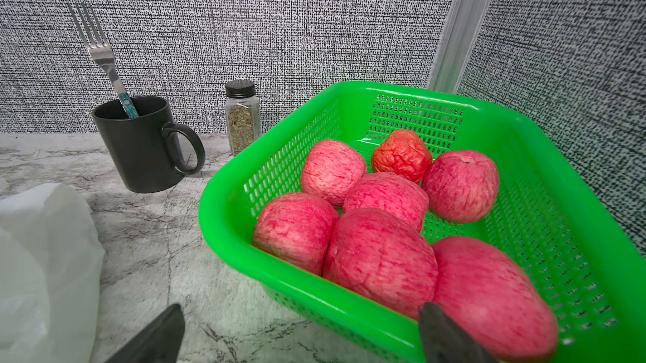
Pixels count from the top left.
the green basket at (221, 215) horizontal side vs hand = left
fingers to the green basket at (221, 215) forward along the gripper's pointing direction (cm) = 7.0
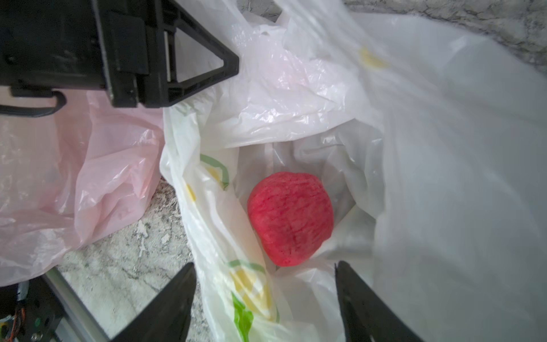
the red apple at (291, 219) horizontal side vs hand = right
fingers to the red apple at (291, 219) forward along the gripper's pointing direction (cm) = 5.3
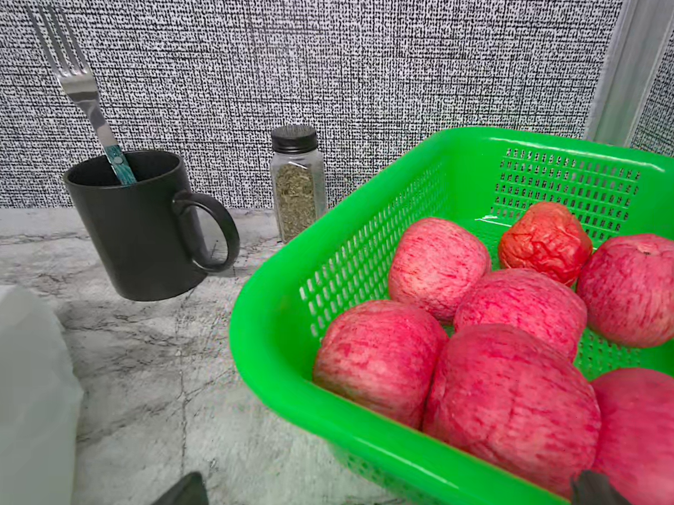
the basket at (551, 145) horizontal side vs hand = right
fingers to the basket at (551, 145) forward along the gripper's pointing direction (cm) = 33.0
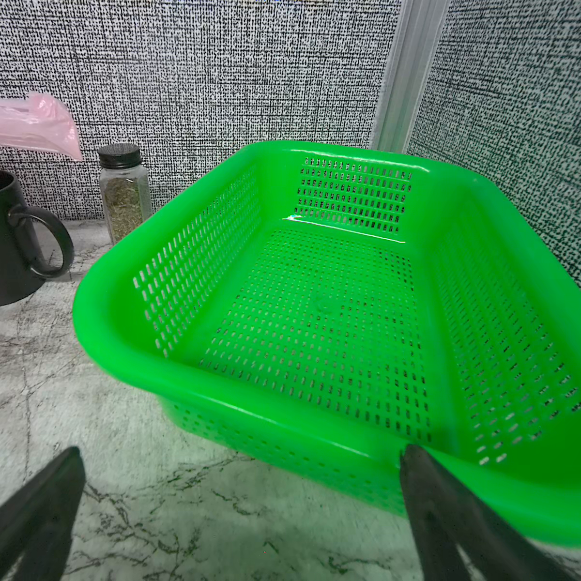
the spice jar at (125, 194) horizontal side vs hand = left
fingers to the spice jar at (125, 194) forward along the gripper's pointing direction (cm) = 29.3
